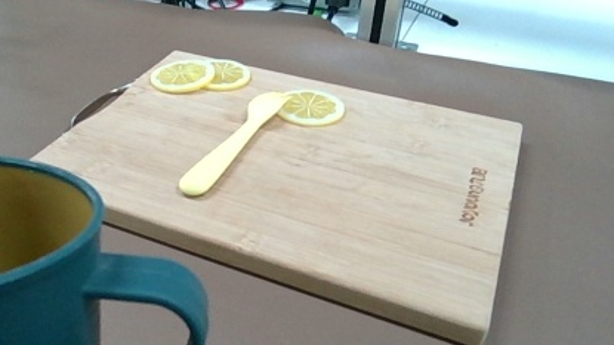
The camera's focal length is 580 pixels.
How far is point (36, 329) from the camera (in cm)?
10.4
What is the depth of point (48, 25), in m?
0.684
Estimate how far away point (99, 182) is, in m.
0.407
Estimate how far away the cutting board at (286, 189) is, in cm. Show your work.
Physical size: about 32.8 cm
Edges: (57, 140), (503, 236)
Size in pixels = sqrt((503 - 57)^2 + (236 - 140)^2) = 456 px
Distance = focal length * physical size / size in pixels = 580 * 32.8 / 456 = 41.7 cm
